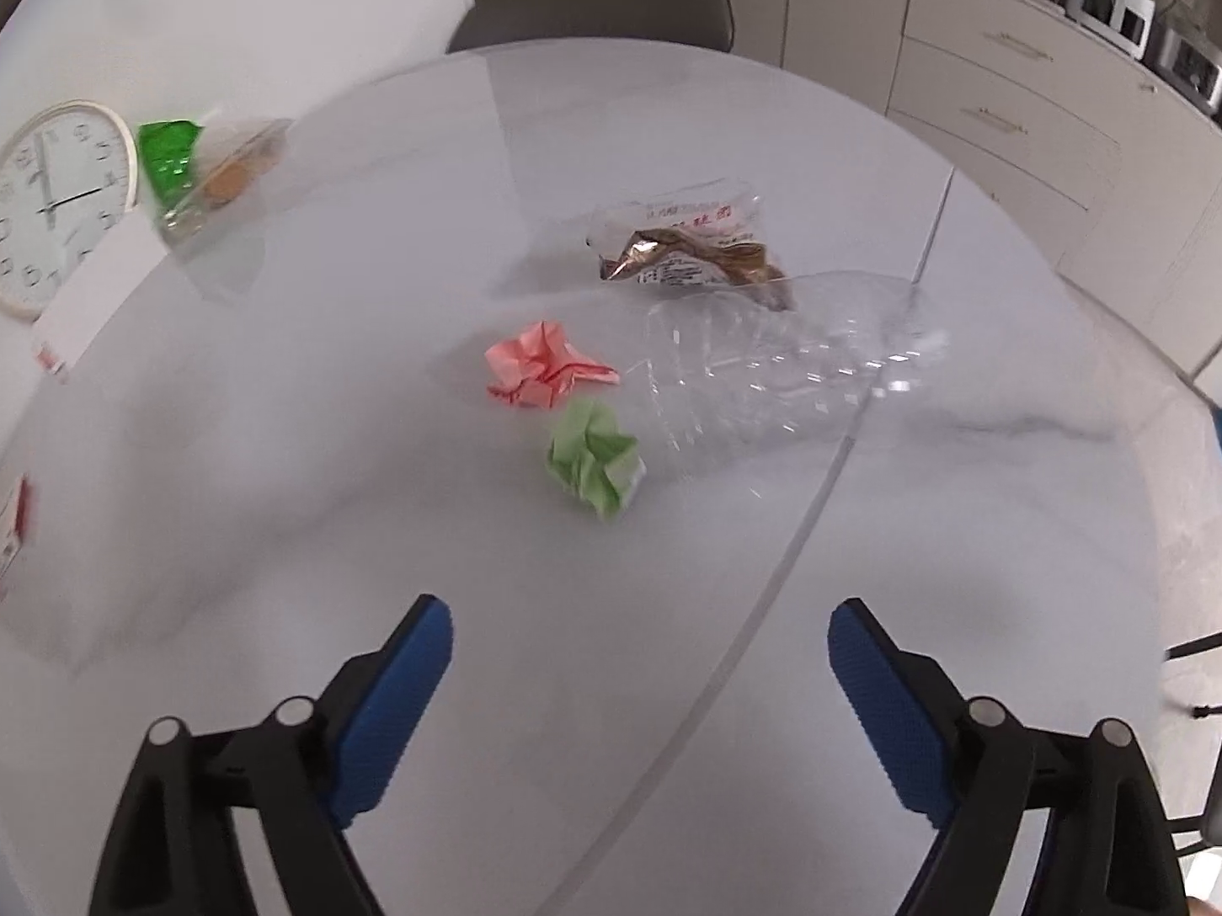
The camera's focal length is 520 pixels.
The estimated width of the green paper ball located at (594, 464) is 4.1 cm.
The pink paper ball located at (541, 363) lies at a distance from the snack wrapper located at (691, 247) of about 9.2 cm.
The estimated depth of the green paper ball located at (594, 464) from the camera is 19.5 cm.
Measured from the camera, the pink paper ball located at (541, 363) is 22.4 cm away.
